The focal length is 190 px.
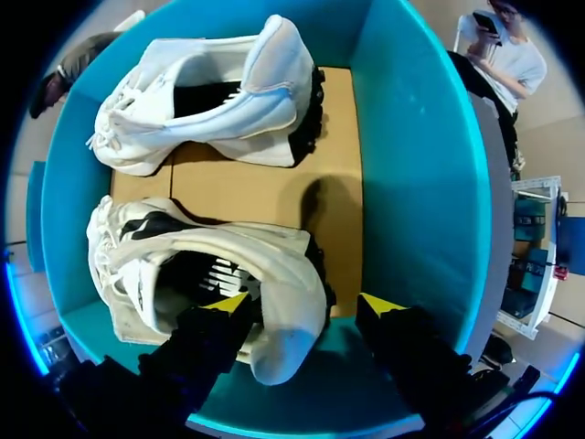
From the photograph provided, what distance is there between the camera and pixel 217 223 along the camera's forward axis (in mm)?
180

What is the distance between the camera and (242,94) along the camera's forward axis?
0.08 metres

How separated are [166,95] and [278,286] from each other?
0.13 meters

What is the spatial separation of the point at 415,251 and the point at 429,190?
0.04 metres

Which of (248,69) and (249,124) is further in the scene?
(249,124)

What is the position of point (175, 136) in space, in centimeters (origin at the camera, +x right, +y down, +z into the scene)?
(-8.5, -5.7, 9.4)

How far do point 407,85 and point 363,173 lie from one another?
10.4cm

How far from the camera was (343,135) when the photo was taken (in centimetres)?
17.7

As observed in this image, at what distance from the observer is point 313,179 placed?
179mm

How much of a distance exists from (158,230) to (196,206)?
7.2cm

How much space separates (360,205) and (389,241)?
63 millimetres

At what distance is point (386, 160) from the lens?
0.409ft

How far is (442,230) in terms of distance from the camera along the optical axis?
0.07m

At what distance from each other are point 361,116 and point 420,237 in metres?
0.14

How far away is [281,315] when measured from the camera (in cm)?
7.6

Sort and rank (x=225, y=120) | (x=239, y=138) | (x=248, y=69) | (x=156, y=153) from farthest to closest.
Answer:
(x=156, y=153)
(x=239, y=138)
(x=225, y=120)
(x=248, y=69)

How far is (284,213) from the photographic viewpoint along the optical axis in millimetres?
180

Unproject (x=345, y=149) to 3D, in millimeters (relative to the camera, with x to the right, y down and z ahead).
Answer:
(40, -75, 178)

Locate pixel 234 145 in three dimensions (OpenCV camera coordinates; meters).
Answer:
(-0.059, -0.065, 0.142)

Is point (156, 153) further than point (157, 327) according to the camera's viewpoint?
Yes

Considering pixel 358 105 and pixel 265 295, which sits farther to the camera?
pixel 358 105

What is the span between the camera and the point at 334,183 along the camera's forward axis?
0.589ft

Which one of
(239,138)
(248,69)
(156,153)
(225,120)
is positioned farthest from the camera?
(156,153)
